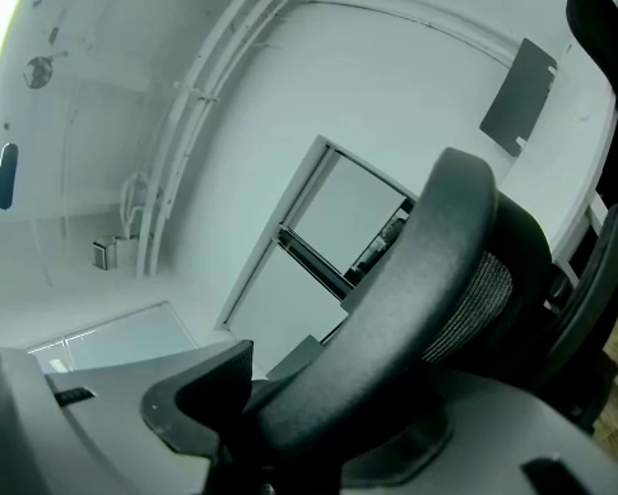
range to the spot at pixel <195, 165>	168.6 cm
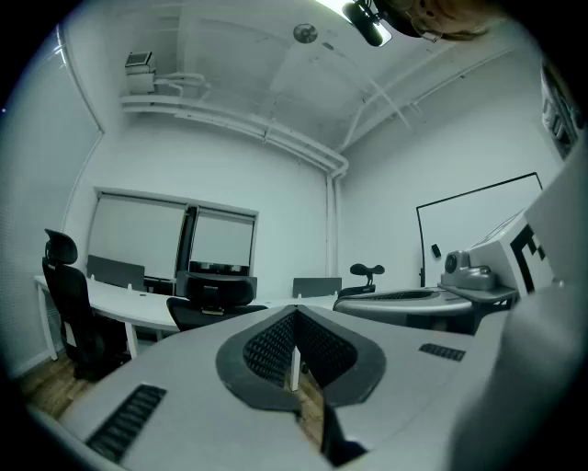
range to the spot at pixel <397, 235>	146.0 cm
